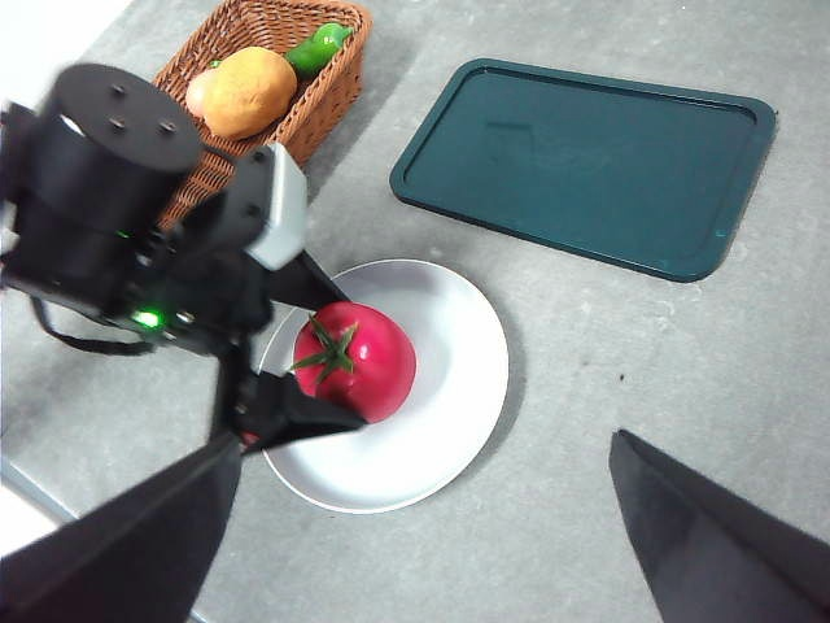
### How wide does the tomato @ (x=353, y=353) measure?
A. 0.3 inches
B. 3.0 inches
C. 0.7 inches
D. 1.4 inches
B

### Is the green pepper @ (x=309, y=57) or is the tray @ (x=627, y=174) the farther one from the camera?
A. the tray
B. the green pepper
B

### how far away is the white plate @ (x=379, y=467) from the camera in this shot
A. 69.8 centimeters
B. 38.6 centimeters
B

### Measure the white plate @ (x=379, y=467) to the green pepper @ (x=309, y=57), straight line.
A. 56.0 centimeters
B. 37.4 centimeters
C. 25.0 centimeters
B

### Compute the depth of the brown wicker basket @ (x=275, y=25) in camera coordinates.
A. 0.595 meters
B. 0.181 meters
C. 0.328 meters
A

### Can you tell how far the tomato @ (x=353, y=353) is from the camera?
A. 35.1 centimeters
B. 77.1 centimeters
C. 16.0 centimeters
A

